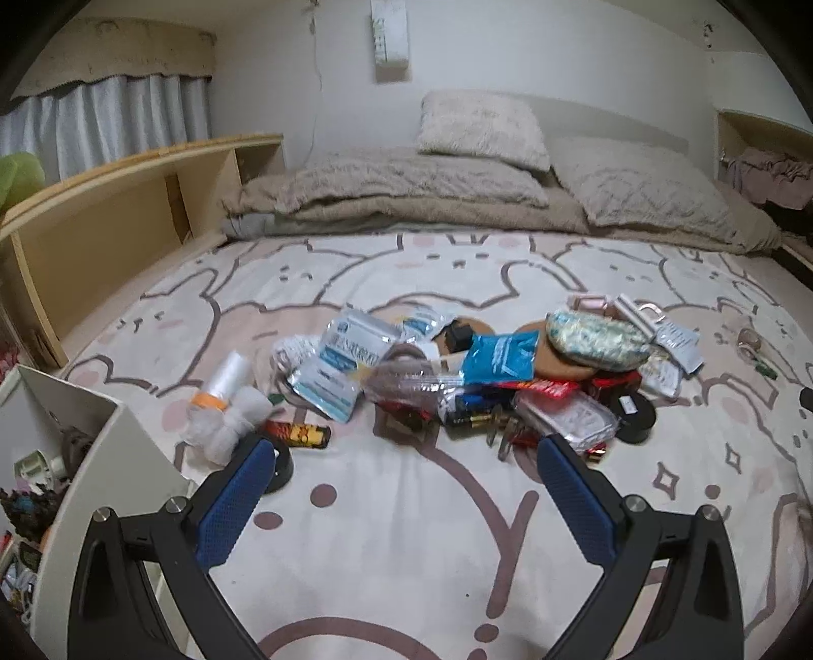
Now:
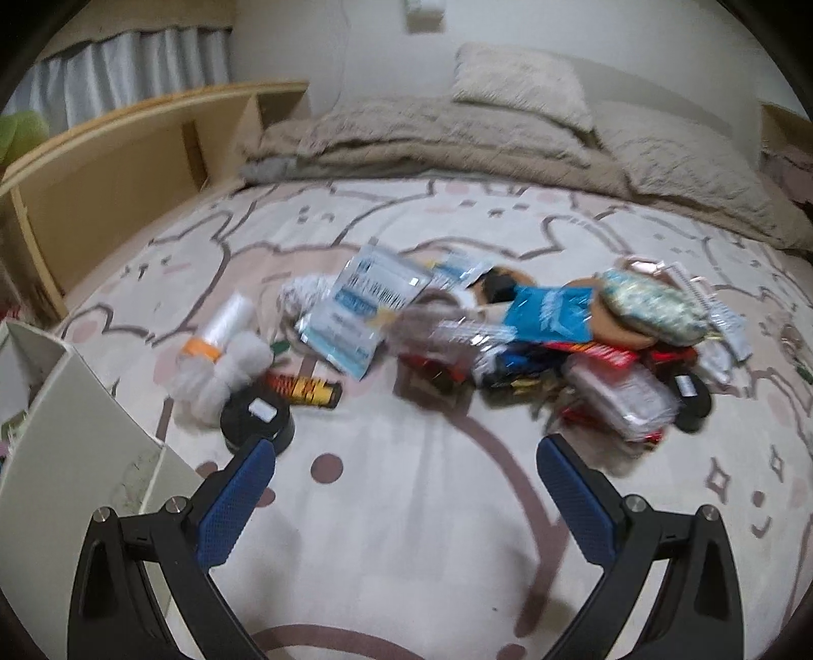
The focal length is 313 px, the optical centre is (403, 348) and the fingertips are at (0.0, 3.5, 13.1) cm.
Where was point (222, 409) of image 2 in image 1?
[232, 452]
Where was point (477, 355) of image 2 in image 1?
[440, 397]
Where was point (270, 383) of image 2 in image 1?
[270, 430]
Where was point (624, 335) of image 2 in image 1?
[567, 369]
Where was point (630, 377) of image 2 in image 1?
[573, 404]
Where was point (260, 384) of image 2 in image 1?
[262, 431]
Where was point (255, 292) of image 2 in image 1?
[249, 351]
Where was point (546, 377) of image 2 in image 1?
[495, 411]
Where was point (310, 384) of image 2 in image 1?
[304, 429]
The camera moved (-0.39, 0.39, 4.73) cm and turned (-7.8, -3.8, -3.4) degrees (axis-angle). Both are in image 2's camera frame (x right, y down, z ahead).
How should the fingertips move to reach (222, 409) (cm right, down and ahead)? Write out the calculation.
In image 1: (232, 452)
Lens distortion: too large to triangulate
Estimated depth: about 18.0 cm
Right of the camera: about -12.0 cm
Down from the camera: about 4.1 cm
Offset = (right, down, depth) - fingertips = (-12.0, 4.1, 18.0) - (0.0, 3.5, 13.1) = (-12.0, 0.6, 4.9) cm
Is that point where the fingertips would close? no
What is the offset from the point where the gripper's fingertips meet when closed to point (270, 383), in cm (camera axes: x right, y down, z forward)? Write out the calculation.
In image 1: (270, 430)
Lens distortion: too large to triangulate
Estimated depth: about 20.7 cm
Right of the camera: about -9.4 cm
Down from the camera: about 2.5 cm
Offset = (right, down, depth) - fingertips = (-9.4, 2.5, 20.7) - (0.0, 3.5, 13.1) = (-9.4, -1.0, 7.6) cm
Is that point where the fingertips would close? no
